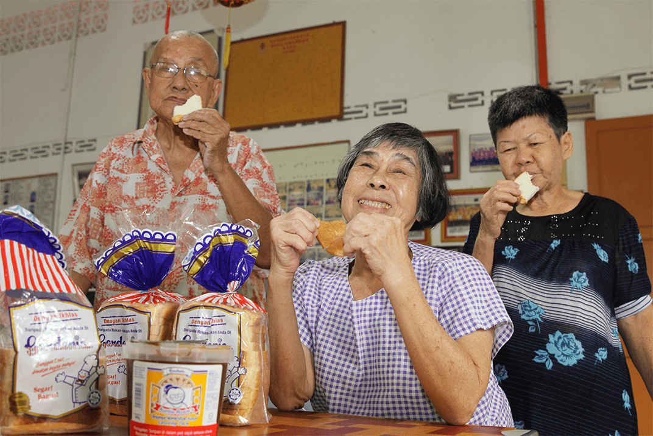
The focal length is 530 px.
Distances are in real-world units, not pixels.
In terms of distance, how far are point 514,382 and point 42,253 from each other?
1473 millimetres

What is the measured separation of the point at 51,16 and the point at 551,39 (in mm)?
4594

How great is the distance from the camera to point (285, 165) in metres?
4.12

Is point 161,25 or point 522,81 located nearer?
point 522,81

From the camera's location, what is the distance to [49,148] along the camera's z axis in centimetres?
495

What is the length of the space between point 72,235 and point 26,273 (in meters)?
0.94

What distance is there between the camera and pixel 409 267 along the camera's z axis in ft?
3.56

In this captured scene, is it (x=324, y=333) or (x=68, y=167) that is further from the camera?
(x=68, y=167)

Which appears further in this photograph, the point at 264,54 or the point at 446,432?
the point at 264,54

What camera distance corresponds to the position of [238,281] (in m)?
1.00

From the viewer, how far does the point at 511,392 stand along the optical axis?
1750 mm

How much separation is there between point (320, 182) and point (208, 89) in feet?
7.14

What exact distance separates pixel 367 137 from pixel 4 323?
1.04 meters

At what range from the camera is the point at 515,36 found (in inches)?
140

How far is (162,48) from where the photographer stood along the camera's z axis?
181 centimetres

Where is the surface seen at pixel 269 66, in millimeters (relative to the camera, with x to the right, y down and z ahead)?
(-456, -1213, 4277)

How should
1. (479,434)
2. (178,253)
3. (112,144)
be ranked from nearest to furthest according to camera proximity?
1. (479,434)
2. (178,253)
3. (112,144)

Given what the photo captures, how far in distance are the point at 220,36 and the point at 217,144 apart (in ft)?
10.5

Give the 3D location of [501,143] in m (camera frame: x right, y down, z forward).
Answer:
(0.66, -0.28, 2.01)

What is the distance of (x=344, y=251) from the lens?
1122 mm

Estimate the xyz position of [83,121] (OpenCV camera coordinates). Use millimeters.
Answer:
(-2214, -878, 4855)

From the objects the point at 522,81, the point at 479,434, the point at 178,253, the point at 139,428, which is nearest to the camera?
the point at 139,428

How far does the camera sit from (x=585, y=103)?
130 inches
